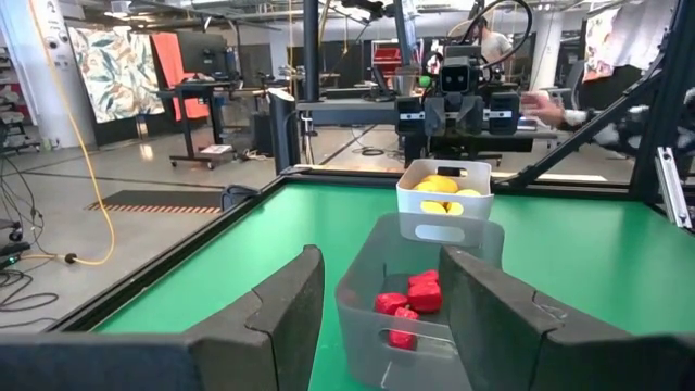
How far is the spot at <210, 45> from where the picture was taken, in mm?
The camera is 3987 mm from the spot at <210, 45>.
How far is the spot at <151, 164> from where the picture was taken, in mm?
The camera is 4433 mm from the spot at <151, 164>.
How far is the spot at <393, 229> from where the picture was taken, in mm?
The camera is 429 mm from the spot at <393, 229>.
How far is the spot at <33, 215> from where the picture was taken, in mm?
The camera is 2839 mm from the spot at <33, 215>.
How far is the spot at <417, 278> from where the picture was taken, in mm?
The camera is 392 mm from the spot at <417, 278>.
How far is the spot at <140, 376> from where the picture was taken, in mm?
The camera is 36 mm from the spot at <140, 376>.
